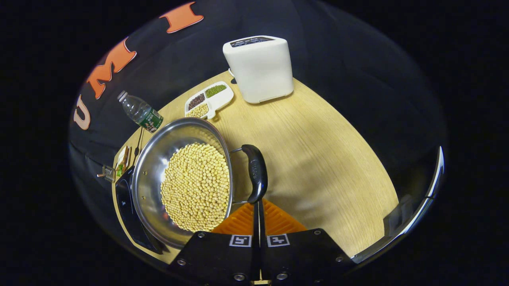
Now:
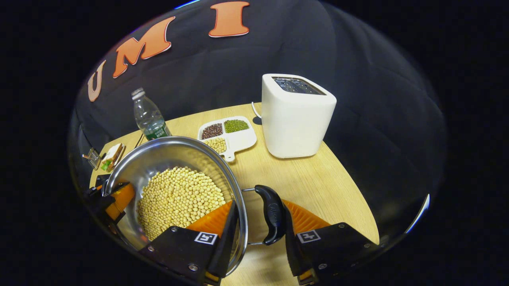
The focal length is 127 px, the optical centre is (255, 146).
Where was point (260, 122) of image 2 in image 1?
[235, 81]
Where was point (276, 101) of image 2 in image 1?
[232, 57]
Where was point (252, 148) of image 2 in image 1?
[232, 103]
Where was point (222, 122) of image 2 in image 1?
[203, 92]
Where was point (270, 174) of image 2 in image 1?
[250, 120]
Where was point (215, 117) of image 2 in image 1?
[198, 90]
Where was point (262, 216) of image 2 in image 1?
[247, 159]
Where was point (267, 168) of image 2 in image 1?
[247, 115]
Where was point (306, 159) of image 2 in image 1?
[284, 100]
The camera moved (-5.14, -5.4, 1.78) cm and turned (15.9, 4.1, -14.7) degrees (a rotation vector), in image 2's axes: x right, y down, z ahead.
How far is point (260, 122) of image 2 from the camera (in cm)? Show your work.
Same point in image 1: (235, 81)
Lens distortion: too large to triangulate
Estimated depth ≈ 39.4 cm
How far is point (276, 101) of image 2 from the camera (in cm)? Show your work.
Same point in image 1: (232, 57)
Lens distortion: too large to triangulate
Estimated depth ≈ 18.4 cm
